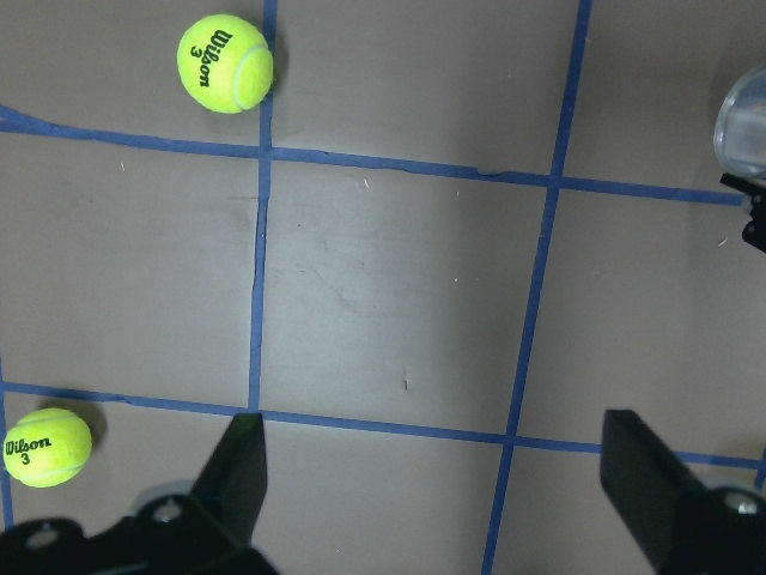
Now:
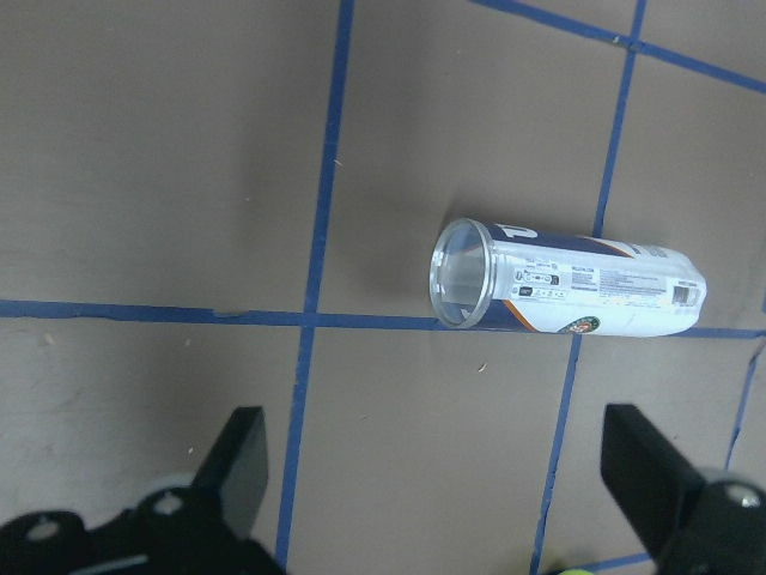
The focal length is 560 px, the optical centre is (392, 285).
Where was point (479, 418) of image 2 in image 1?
[714, 290]
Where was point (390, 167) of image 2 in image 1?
[639, 43]
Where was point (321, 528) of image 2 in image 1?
[554, 365]
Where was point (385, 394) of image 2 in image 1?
[620, 255]
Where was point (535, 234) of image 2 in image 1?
out of view
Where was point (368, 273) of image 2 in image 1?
[610, 142]
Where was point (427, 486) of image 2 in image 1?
[655, 347]
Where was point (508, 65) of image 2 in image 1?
out of view
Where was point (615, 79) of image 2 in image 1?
out of view
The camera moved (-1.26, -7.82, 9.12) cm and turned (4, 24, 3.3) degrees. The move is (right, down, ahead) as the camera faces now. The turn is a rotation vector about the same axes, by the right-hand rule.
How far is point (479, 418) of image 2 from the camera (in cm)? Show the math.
Same point in image 1: (714, 290)
Lens distortion: small
Without the rotation = (714, 290) rotated by (-4, -24, -3.3) degrees = (451, 317)
Shift in y = 317 - 418 = -101 px
Pixels from centre = 317 - 285 = 32 px
Depth = (focal length * move down - pixels from centre * move ahead) / shift = (560 * (-7.82) - 32 * 9.12) / (-101) = (-4379.2 - 291.84) / (-101) = -4671.04 / (-101) = 46.2 cm
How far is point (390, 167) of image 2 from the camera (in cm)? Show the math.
Same point in image 1: (639, 43)
Lens distortion: small
Without the rotation = (639, 43) rotated by (-4, -24, -3.3) degrees = (376, 100)
Shift in y = 100 - 167 = -67 px
Pixels from centre = 100 - 285 = -185 px
Depth = (focal length * move down - pixels from centre * move ahead) / shift = (560 * (-7.82) - (-185) * 9.12) / (-67) = (-4379.2 - (-1687.2)) / (-67) = -2692 / (-67) = 40.2 cm
